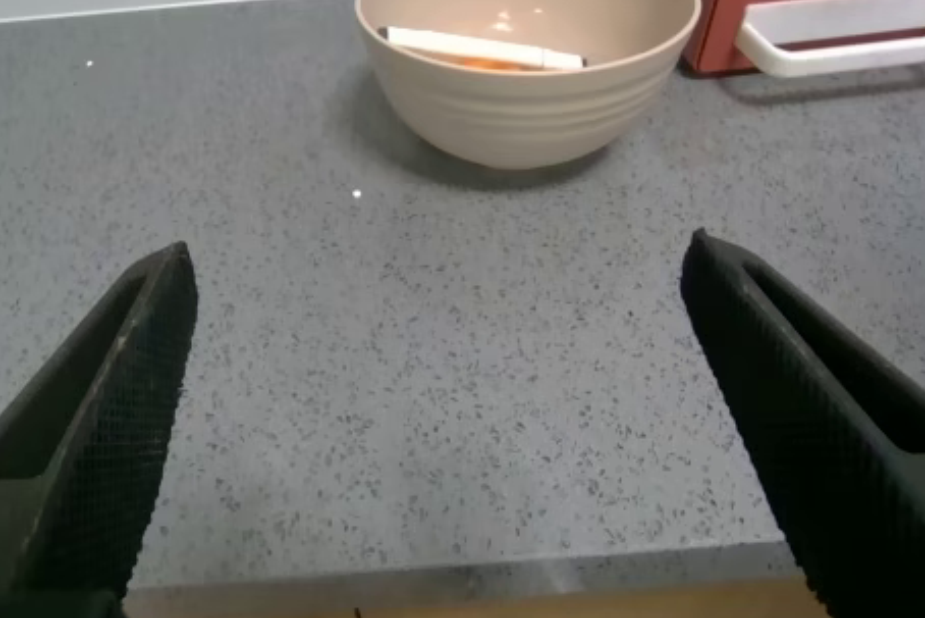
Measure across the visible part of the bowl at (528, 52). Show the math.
True size ≈ 16.3 cm
Opposite edges: (367, 52), (679, 52)
Apparent size = 679 − 367 = 312 px
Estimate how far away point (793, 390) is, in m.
0.083
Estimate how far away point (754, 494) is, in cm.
26.7
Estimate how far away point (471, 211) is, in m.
0.400
